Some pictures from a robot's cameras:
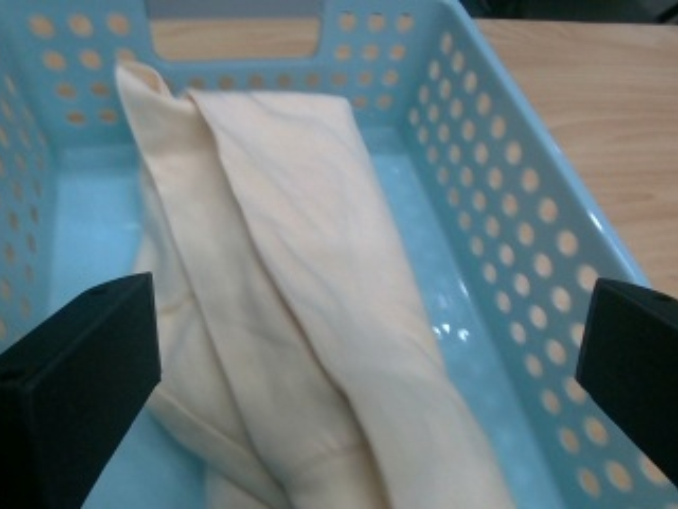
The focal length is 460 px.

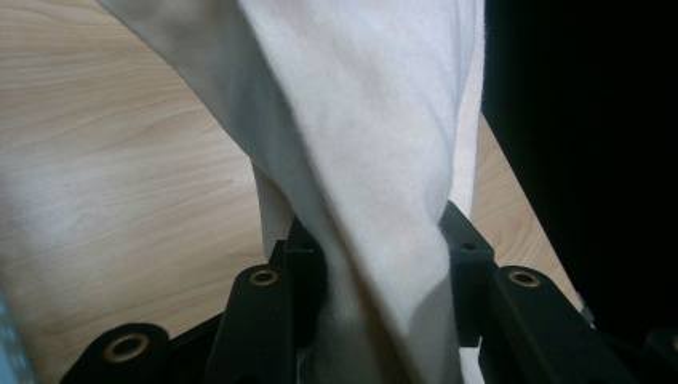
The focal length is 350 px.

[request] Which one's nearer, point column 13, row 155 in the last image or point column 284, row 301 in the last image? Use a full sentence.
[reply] In the comparison between point column 13, row 155 in the last image and point column 284, row 301 in the last image, the closer to the camera is point column 284, row 301 in the last image.
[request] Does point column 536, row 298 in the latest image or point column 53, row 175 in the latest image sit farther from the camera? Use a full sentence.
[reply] Of the pair point column 536, row 298 in the latest image and point column 53, row 175 in the latest image, the one farther out is point column 53, row 175 in the latest image.
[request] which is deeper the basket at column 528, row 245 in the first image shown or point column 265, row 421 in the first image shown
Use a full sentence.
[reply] As for the basket at column 528, row 245 in the first image shown and point column 265, row 421 in the first image shown, the farther away is the basket at column 528, row 245 in the first image shown.
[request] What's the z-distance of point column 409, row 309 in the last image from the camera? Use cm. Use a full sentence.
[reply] From where the picture was taken, point column 409, row 309 in the last image is about 6.5 centimetres away.
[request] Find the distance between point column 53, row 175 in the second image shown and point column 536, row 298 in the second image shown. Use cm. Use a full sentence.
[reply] The real-world distance between point column 53, row 175 in the second image shown and point column 536, row 298 in the second image shown is approximately 28.3 centimetres.
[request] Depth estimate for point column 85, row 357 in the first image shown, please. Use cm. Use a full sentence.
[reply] Point column 85, row 357 in the first image shown lies at roughly 6.5 centimetres from the camera.
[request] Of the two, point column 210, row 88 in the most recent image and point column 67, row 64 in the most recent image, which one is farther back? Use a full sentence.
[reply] Between point column 67, row 64 in the most recent image and point column 210, row 88 in the most recent image, the one that lies farther from the camera is point column 67, row 64 in the most recent image.
